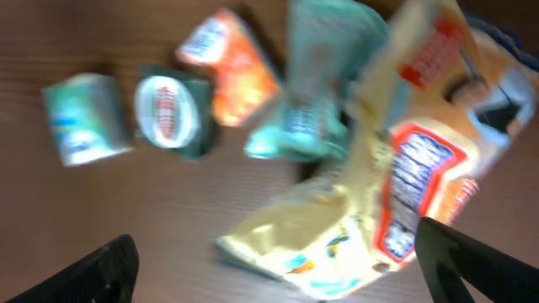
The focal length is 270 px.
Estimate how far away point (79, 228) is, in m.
0.287
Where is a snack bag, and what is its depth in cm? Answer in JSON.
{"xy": [220, 47], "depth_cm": 20.2}
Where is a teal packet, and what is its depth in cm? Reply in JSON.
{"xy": [87, 120], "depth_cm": 23.5}
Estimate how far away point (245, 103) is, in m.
0.201
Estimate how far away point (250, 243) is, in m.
0.131
